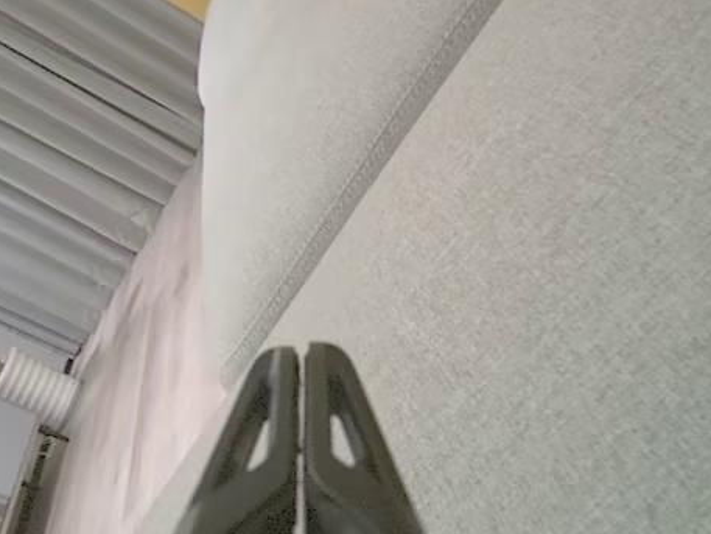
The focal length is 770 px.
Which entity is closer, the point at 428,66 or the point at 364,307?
the point at 364,307

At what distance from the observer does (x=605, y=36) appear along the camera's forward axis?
29.5cm

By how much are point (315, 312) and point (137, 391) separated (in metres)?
2.180

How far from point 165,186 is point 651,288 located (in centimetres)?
380.4

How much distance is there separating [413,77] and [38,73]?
3.402m

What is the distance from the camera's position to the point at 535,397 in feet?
0.751

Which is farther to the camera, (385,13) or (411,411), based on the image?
(385,13)

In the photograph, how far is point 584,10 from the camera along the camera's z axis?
32.4 centimetres

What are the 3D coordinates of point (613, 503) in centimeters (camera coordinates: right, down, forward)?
(6.3, 5.8, 19.1)

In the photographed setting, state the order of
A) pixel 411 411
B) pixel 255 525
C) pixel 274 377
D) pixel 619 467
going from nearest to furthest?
pixel 255 525 < pixel 274 377 < pixel 619 467 < pixel 411 411

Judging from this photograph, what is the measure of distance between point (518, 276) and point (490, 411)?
0.160ft

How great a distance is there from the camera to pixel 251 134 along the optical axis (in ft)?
2.920

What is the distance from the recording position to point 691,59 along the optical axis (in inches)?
9.67

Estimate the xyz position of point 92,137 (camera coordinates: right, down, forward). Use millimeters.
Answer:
(-1284, -630, 3702)

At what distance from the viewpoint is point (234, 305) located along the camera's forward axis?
27.27 inches

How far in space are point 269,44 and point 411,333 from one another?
2.791 feet

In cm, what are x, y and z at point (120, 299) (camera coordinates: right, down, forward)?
(-115.9, 16.2, 371.2)

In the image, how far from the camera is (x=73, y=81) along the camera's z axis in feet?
11.749

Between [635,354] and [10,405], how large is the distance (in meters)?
3.253

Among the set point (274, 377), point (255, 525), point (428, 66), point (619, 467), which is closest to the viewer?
point (255, 525)

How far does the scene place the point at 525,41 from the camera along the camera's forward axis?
0.360 meters

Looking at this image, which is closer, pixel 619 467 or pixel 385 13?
pixel 619 467

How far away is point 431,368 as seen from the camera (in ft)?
0.918
